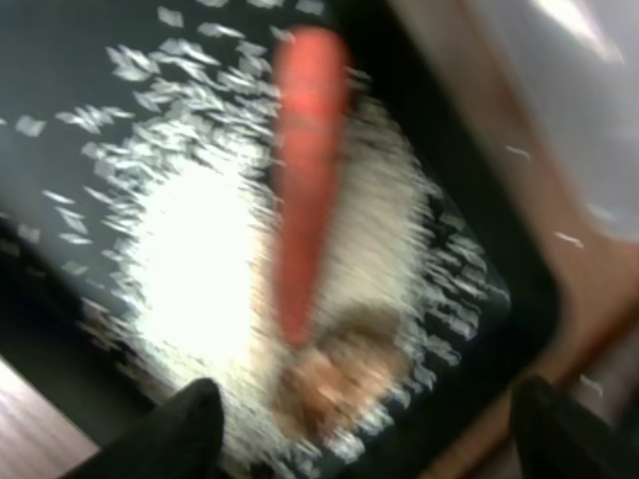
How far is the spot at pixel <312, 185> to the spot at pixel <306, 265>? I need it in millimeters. I'd say 35 mm.
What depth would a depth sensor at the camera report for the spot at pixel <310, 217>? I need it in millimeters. It's about 202 mm away.
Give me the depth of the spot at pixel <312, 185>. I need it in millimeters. About 199 mm.
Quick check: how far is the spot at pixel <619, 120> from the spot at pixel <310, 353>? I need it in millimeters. Best guess: 174 mm.
